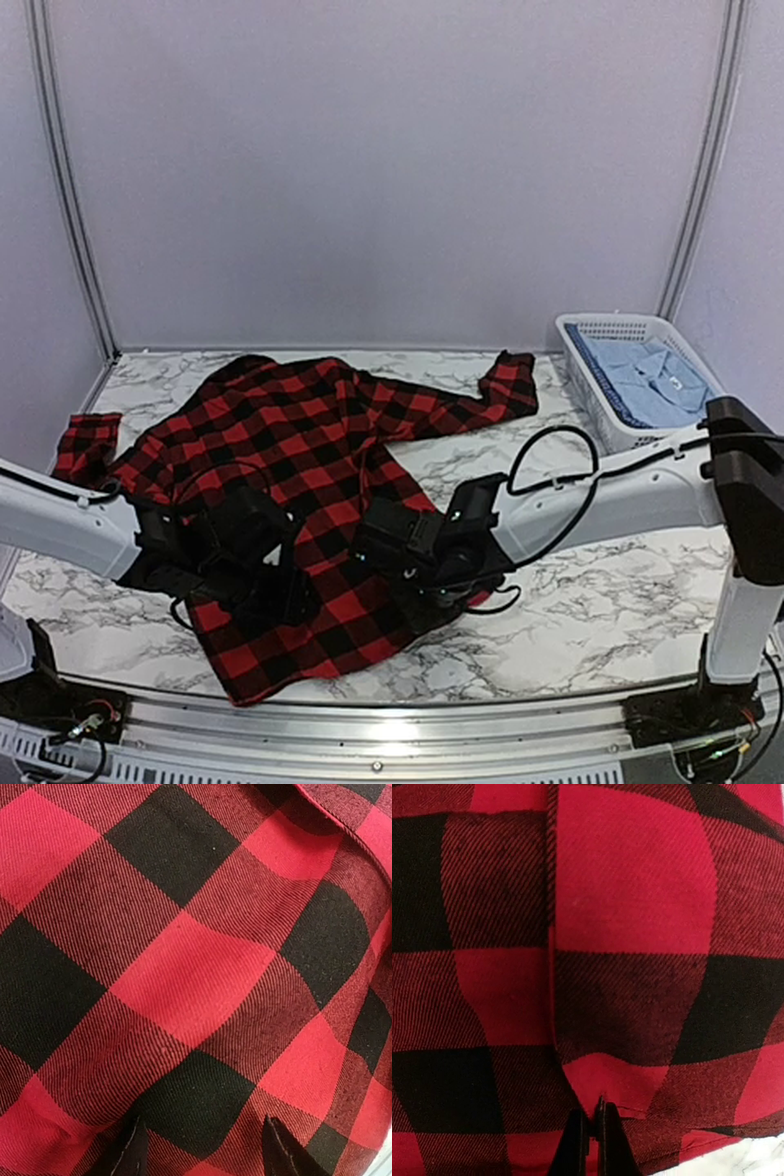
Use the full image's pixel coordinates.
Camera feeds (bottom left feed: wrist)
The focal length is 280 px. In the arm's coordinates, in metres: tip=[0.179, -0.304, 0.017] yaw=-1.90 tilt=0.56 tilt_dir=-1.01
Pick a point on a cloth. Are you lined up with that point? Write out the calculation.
Cloth: pixel (204, 1156)
Going straight down, the gripper lands at: (204, 1132)
Gap right in the image ≈ 0.000 m
Gap up in the image ≈ -0.012 m
Image right, in the arm's axes = (cos(yaw), sin(yaw)) = (cos(-1.90), sin(-1.90)) = (-0.323, -0.946)
Image up, in the arm's axes = (-sin(yaw), cos(yaw)) = (0.946, -0.323)
Move = gap right × image right + gap up × image up = 0.000 × (-0.323, -0.946) + (-0.012) × (0.946, -0.323) = (-0.011, 0.004) m
Goal = tip + move = (0.179, -0.304) + (-0.011, 0.004) = (0.168, -0.300) m
Distance to move = √((-0.011)² + 0.004²) = 0.012 m
Lined up (within 0.02 m)? 0.012 < 0.02, so yes
